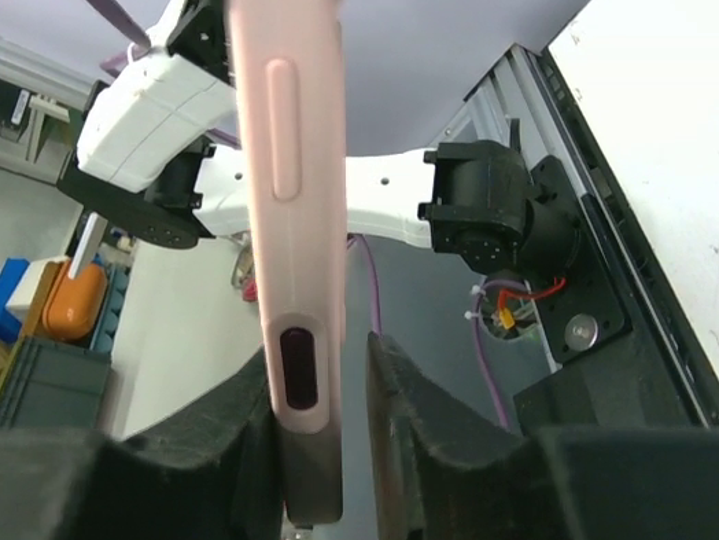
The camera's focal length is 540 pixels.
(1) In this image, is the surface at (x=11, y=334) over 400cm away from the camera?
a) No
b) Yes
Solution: a
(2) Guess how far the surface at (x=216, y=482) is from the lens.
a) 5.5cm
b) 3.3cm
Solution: a
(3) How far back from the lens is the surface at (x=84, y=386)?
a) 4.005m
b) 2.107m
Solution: b
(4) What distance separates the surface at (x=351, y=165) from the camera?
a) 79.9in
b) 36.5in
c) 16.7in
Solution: c
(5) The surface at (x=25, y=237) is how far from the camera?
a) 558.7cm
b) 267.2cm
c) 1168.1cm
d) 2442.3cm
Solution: b
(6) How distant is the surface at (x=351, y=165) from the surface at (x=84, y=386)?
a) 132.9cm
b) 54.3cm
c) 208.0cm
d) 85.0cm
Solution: c
